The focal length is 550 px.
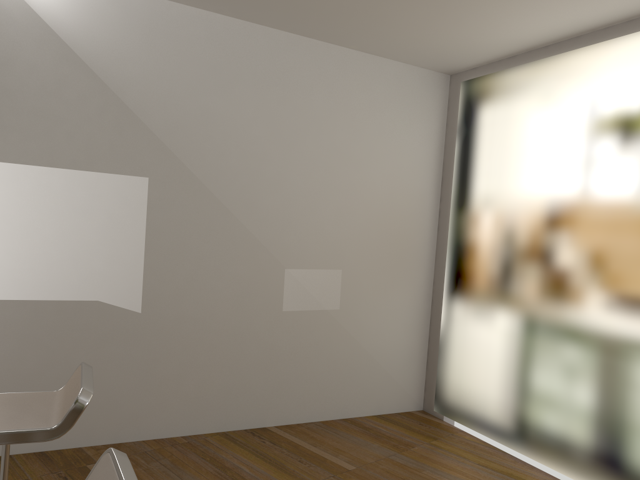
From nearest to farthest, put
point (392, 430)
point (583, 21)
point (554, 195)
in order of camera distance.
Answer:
1. point (583, 21)
2. point (554, 195)
3. point (392, 430)

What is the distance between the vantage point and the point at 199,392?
365cm

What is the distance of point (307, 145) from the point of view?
3934mm

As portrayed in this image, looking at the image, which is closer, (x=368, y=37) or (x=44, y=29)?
(x=44, y=29)

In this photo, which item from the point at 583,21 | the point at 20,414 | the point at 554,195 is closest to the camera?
the point at 20,414

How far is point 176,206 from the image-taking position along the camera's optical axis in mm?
3517

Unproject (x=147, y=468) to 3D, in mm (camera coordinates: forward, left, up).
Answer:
(3113, 971, -1283)

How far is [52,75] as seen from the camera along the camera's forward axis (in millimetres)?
3146

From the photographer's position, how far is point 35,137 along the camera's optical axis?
10.2ft

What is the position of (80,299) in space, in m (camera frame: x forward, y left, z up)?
(3.28, 1.41, -0.35)

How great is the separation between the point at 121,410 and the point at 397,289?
7.13 ft

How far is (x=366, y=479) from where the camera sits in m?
3.20

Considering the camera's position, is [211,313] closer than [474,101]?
Yes

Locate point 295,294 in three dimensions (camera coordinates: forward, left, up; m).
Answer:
(3.95, 0.18, -0.39)

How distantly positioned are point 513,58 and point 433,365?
2411mm

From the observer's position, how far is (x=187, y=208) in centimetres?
355

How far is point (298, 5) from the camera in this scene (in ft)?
11.0

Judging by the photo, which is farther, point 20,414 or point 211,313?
point 211,313

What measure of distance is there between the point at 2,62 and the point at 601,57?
343cm

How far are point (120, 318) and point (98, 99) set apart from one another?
1.32 m

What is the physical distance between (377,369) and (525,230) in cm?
154

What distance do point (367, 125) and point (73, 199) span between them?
212cm

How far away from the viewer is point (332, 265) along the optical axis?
4.08 m
